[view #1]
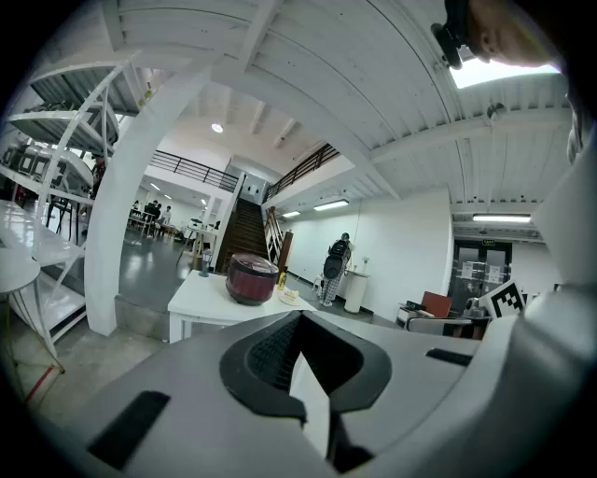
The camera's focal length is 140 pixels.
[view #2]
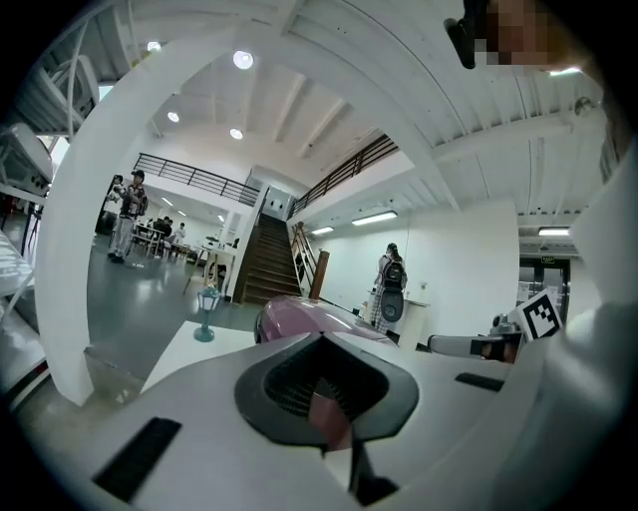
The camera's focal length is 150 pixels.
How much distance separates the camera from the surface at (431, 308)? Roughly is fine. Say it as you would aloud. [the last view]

two hundred ten centimetres

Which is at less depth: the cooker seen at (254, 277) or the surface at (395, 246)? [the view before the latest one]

the cooker seen at (254, 277)

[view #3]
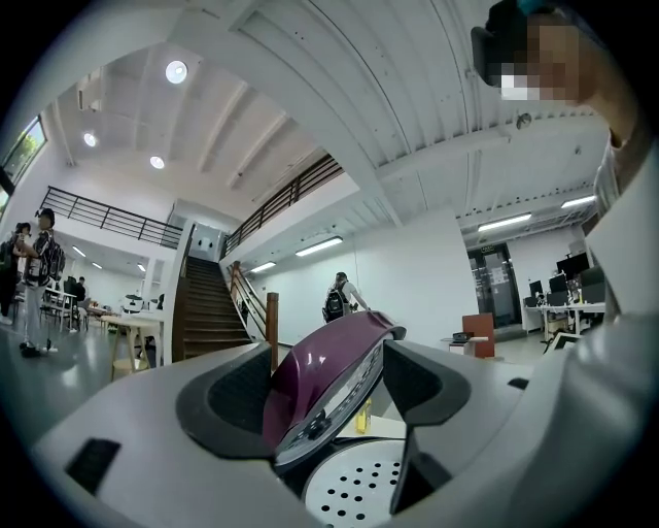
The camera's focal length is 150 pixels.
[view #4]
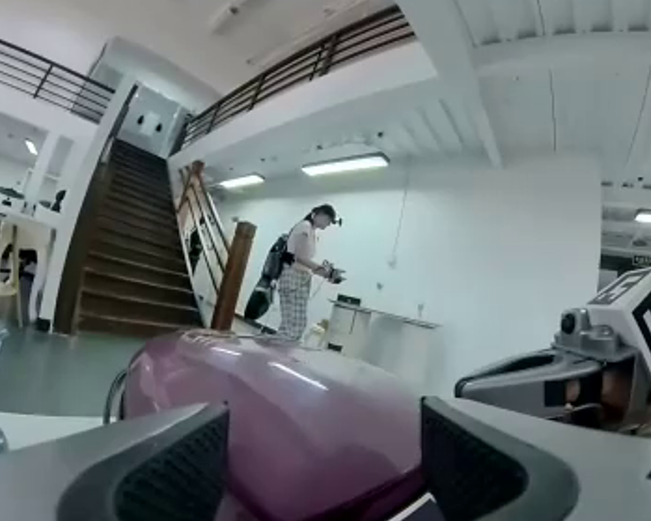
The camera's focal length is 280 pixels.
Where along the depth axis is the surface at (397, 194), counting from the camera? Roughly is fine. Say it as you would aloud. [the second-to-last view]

two hundred sixteen centimetres

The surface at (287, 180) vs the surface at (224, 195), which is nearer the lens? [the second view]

the surface at (224, 195)

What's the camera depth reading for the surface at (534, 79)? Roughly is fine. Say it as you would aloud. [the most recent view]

one hundred fifty-eight centimetres

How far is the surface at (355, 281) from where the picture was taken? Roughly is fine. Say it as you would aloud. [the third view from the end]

three hundred eighty-one centimetres

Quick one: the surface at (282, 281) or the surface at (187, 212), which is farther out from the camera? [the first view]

the surface at (187, 212)

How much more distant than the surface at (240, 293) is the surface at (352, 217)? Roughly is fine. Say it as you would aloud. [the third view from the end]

one hundred eighty centimetres

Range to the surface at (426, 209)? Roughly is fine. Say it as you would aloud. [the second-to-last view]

two hundred forty-seven centimetres

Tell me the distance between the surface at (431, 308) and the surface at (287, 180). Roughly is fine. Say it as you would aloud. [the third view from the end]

seven hundred sixty centimetres

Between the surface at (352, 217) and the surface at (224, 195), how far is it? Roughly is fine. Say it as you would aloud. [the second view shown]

five hundred twenty-eight centimetres

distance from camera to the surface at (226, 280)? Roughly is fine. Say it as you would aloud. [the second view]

two hundred twenty-seven centimetres

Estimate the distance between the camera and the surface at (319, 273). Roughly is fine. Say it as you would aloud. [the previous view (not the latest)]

three hundred sixty-eight centimetres

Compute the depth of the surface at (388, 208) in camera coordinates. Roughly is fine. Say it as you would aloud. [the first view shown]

two hundred seventy centimetres

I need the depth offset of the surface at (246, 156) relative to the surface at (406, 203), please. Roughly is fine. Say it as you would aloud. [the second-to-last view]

two hundred forty-three centimetres

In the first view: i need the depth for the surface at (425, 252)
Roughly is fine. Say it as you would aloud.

one hundred ninety-three centimetres

